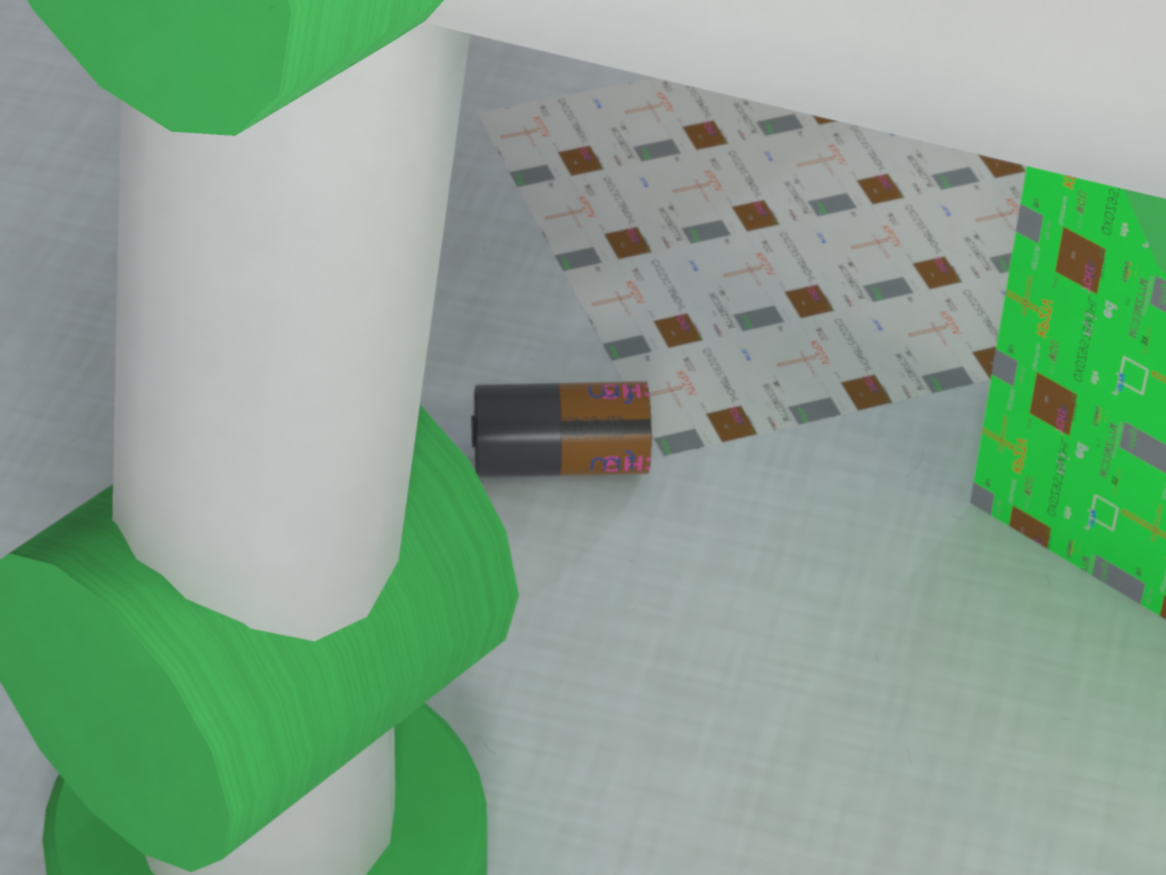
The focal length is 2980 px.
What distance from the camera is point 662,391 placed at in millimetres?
1089

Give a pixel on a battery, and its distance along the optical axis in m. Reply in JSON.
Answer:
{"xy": [562, 429], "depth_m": 1.033}

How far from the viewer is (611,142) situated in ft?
3.918

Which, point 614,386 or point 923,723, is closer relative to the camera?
point 923,723

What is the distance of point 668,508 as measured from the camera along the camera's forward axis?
1.046m

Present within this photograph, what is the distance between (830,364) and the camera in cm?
110.2

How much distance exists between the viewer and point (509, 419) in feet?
3.387

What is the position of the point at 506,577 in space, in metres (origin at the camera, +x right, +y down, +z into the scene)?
(-0.021, 0.039, 0.835)

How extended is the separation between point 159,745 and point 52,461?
28.5 cm

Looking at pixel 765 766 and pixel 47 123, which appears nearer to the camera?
pixel 765 766

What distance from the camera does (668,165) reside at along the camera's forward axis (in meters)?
1.184

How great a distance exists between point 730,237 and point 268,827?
391 mm

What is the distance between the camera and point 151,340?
713 mm

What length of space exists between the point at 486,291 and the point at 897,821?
0.287m

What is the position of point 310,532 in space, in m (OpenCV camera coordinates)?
(-0.069, 0.024, 0.753)

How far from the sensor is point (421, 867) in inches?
34.84

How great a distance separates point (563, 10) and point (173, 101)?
0.274ft

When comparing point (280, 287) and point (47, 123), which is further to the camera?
point (47, 123)
